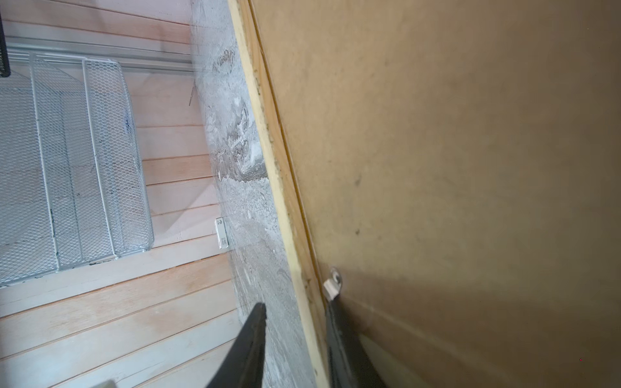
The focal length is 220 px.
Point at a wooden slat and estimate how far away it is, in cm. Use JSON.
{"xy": [42, 367], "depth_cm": 39.9}
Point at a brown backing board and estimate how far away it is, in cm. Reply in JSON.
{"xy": [443, 127], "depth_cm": 4.8}
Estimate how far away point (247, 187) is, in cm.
23.7
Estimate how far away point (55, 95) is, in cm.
40.9
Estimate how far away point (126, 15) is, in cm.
40.9
